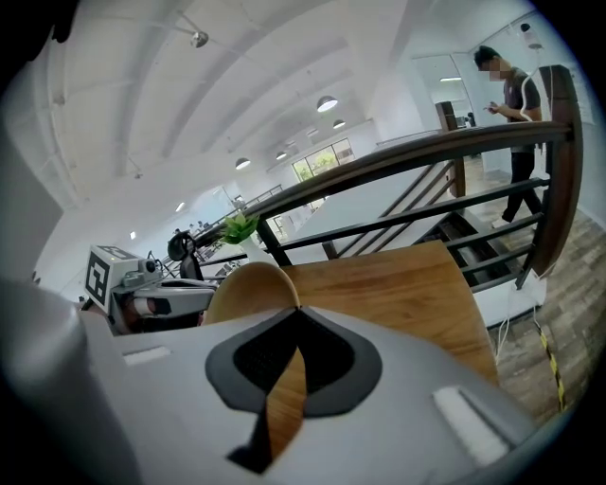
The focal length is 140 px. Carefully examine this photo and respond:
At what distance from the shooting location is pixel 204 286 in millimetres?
164

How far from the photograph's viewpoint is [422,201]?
1489 mm

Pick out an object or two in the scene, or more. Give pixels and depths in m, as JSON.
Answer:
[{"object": "bowl", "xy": [248, 289], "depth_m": 0.146}]

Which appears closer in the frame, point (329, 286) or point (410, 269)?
point (410, 269)

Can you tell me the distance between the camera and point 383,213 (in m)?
1.795

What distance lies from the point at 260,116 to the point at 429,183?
5.015m

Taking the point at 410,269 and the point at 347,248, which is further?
the point at 347,248

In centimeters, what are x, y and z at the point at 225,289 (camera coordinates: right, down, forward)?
(-8.1, 5.8, 14.4)

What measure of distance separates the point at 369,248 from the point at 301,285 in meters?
1.927

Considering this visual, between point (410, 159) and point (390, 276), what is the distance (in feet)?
1.136

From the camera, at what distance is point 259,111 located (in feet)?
11.676

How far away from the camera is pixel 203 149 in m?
3.901

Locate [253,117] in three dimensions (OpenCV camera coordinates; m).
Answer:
(-1.479, -3.827, 3.735)

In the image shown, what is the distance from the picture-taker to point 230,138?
4.203 m

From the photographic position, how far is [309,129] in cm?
533.9

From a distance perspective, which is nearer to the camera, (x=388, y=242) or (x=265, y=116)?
(x=388, y=242)

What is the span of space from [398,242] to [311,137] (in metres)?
5.898

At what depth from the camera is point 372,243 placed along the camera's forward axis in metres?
2.034
